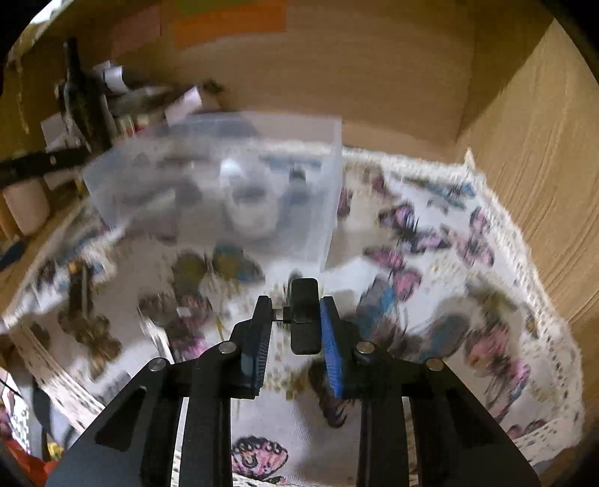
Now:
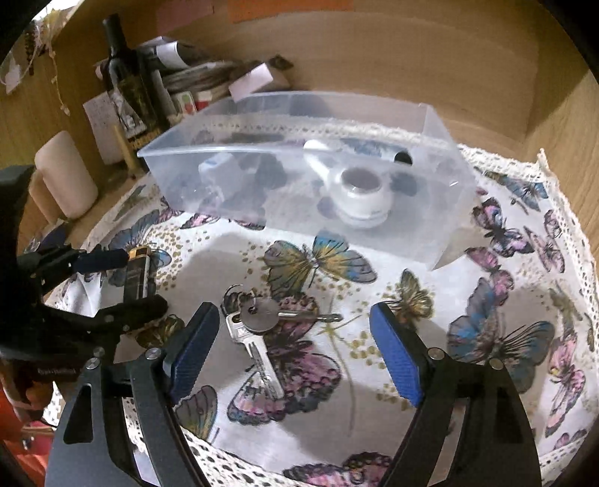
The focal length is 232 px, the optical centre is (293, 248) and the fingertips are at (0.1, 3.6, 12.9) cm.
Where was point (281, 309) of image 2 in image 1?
[180, 307]
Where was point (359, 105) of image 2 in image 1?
[280, 125]
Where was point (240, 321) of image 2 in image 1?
[149, 318]
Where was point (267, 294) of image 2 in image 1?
[171, 296]
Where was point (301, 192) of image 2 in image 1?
[211, 208]
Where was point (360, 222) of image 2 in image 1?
[249, 232]
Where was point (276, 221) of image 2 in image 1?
[187, 234]
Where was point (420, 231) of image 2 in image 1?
[308, 237]
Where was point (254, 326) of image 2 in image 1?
[158, 321]
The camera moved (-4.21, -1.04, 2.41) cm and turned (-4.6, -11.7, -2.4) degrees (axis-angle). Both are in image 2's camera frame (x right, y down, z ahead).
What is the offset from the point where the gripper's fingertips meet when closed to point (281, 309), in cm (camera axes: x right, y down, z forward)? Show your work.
Same point in image 1: (180, 307)
Lens distortion: too large to triangulate
Estimated depth ≈ 13.9 cm
Right of the camera = (x − centre x) × depth / focal length = (281 − 293) × 13.9 / 232 = -0.7 cm
Down from the camera = (y − centre y) × depth / focal length = (309 − 248) × 13.9 / 232 = 3.7 cm
Offset = (right, down, depth) − fingertips = (-0.7, 3.7, 13.9) − (0.1, 3.6, 12.9) = (-0.8, 0.1, 1.0) cm
Is that point where the fingertips would close? maybe
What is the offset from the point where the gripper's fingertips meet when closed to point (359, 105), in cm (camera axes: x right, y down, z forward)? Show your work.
Same point in image 1: (280, 125)
Lens distortion: too large to triangulate
Estimated depth ≈ 21.5 cm
Right of the camera ≈ 7.3 cm
Down from the camera ≈ -15.9 cm
Offset = (right, down, depth) − fingertips = (7.3, -15.9, 21.5) − (0.1, 3.6, 12.9) = (7.2, -19.5, 8.6) cm
Is that point where the fingertips would close? no
